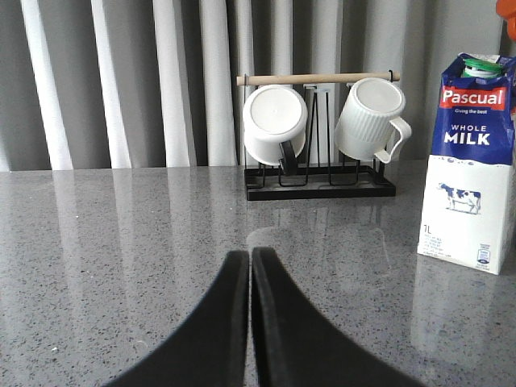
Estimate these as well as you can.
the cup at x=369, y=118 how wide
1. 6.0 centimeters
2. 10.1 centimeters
2.
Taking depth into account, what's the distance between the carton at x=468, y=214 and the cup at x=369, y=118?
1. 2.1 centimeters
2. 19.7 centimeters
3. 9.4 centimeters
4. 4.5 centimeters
2.
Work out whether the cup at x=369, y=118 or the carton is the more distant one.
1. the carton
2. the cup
2.
